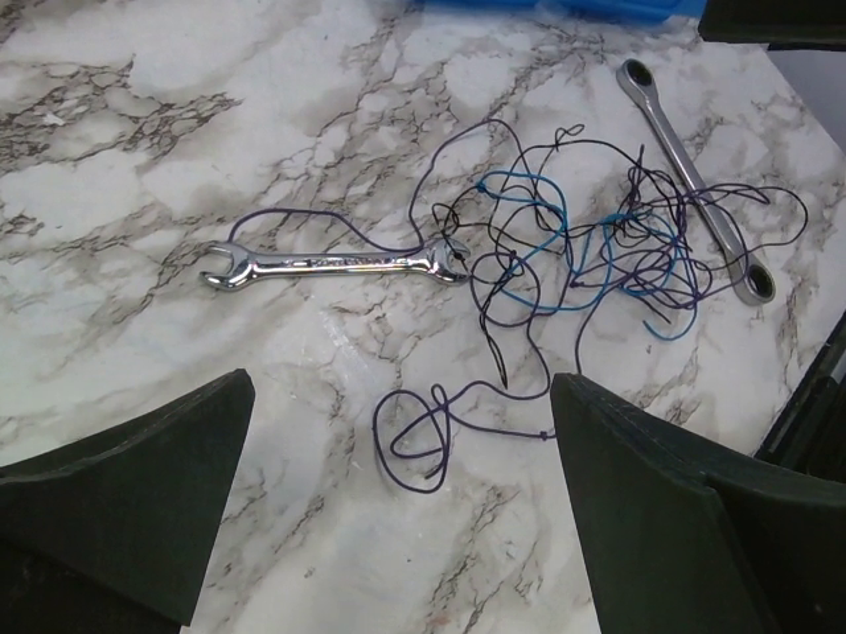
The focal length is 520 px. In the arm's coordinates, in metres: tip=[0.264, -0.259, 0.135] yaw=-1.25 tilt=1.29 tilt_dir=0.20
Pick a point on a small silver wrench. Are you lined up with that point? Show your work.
Small silver wrench: at (750, 276)
Where the gripper would land if lowered vertically: (322, 448)
Offset right in the picture ≈ 0.333 m
Offset up in the picture ≈ 0.154 m
Picture right, in the arm's axes = (cos(yaw), sin(yaw)) = (cos(-1.25), sin(-1.25)) = (0.315, -0.949)
Picture up, in the arm's axes = (-sin(yaw), cos(yaw)) = (0.949, 0.315)
Move = offset right × picture right + offset up × picture up = 0.333 × (0.315, -0.949) + 0.154 × (0.949, 0.315) = (0.251, -0.268) m
Target = tip + move = (0.264, -0.259) + (0.251, -0.268) = (0.515, -0.527) m
Distance to move = √(0.251² + (-0.268)²) = 0.367 m
Lined up (within 0.02 m)? 0.367 ≥ 0.02, so no
